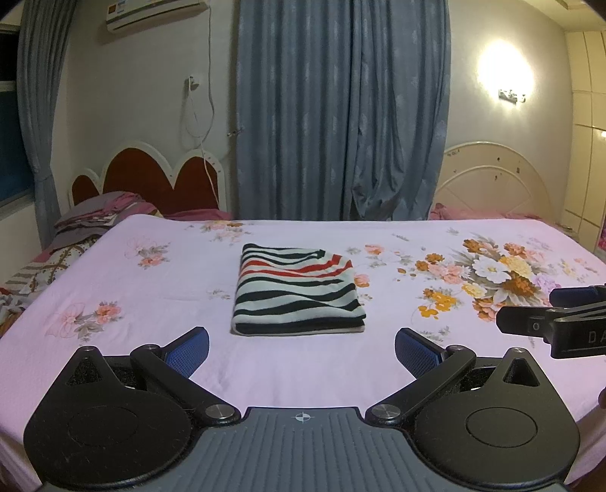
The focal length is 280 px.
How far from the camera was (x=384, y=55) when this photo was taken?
151.0 centimetres

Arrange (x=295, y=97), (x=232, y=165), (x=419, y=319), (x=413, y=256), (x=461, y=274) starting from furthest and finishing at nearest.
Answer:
(x=232, y=165), (x=295, y=97), (x=413, y=256), (x=461, y=274), (x=419, y=319)

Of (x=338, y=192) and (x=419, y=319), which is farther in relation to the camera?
(x=338, y=192)

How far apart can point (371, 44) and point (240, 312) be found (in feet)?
6.41

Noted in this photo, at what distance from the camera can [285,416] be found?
0.204 feet

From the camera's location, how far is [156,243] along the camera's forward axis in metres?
0.74

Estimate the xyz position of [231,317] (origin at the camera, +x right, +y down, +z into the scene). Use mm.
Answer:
(-128, 100, 489)

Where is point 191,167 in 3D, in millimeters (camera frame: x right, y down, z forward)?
(-797, -666, 1826)

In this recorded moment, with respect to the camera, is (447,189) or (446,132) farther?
(447,189)

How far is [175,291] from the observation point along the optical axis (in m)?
0.55

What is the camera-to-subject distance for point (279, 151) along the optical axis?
179.9 cm

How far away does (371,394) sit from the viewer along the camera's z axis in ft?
1.12

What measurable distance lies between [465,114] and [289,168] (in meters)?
1.48

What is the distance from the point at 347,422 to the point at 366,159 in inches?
77.37

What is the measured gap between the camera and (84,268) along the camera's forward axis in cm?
58.1

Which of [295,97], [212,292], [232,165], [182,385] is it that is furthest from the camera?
[232,165]

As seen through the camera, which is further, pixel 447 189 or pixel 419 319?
pixel 447 189

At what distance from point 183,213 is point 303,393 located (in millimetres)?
1839

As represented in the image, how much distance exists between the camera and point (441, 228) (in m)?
0.93

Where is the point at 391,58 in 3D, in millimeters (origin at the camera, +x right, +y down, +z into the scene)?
(597, -1385, 1503)

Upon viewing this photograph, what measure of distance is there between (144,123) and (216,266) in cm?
175.3

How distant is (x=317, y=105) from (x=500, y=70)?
1.72 metres

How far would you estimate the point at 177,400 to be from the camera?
0.07 m
